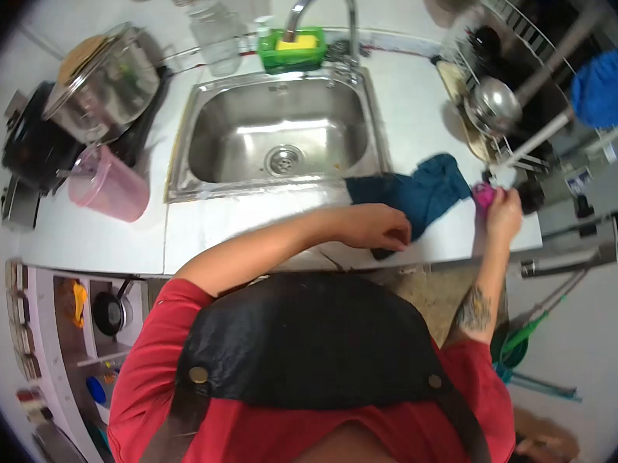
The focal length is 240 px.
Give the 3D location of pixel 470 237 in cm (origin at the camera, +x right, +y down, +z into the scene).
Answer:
(31.6, 1.1, 39.0)

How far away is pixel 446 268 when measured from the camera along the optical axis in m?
1.184

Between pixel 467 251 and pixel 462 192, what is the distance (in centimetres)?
12.1

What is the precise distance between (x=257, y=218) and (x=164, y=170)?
0.261 meters

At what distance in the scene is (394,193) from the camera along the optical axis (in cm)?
41.0

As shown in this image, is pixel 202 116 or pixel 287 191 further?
pixel 202 116

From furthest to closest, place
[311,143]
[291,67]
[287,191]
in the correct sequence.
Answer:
1. [311,143]
2. [291,67]
3. [287,191]

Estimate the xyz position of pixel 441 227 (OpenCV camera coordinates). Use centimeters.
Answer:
(24.6, -0.7, 39.6)

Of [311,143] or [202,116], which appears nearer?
[202,116]

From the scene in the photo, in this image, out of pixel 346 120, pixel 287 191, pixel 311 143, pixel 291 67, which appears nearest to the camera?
pixel 287 191

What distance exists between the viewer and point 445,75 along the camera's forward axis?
0.473 m

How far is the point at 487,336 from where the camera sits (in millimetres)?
277

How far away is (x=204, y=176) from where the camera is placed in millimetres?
564

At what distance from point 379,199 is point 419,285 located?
3.315ft

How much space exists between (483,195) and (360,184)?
246 mm

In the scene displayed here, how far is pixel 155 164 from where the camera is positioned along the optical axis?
0.454m

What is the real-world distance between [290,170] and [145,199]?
0.409 meters

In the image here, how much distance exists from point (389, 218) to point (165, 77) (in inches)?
28.08

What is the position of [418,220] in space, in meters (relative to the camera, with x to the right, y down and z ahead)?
(0.198, -0.020, 0.401)

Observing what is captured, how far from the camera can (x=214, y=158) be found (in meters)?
0.601

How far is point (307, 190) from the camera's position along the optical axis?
42.7 cm

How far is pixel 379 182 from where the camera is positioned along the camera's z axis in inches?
16.59
